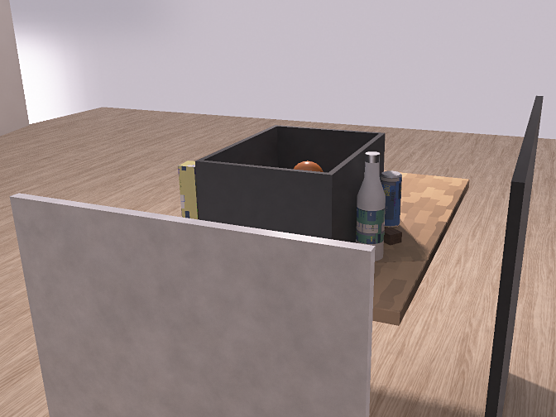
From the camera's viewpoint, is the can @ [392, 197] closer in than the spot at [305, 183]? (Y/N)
N
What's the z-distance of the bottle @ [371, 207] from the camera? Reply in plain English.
About 1.22 meters from the camera.
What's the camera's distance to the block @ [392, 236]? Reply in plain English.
It's about 1.34 meters away.
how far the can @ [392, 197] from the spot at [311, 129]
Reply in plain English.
They're about 0.28 meters apart.
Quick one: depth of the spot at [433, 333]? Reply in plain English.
Looks like 2.23 meters.
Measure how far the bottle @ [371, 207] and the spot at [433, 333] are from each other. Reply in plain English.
Roughly 1.18 meters in a straight line.
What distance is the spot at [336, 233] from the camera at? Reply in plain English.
1.18 meters.
